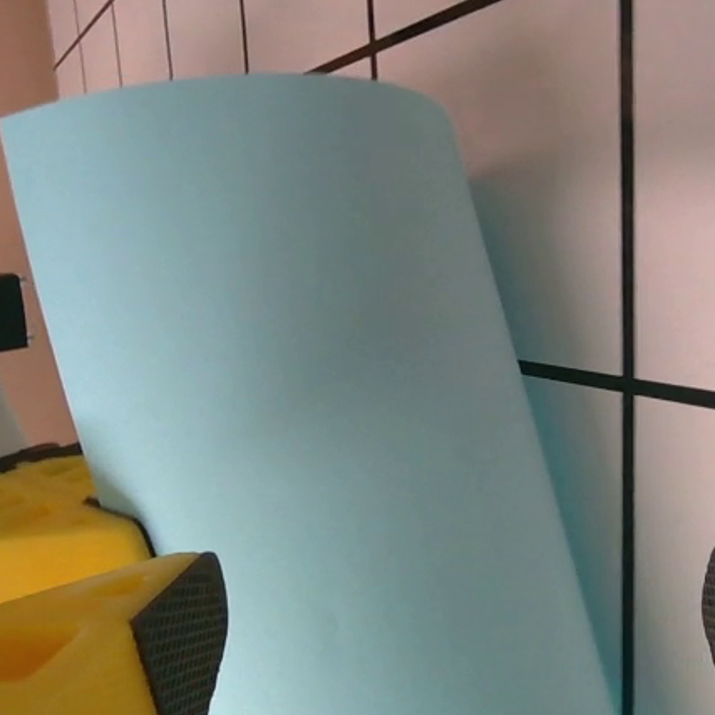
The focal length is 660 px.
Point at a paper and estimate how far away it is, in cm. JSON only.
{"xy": [262, 273], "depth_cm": 12.6}
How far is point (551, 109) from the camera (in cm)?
16.6
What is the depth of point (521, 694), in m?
0.147
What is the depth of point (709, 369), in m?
0.142
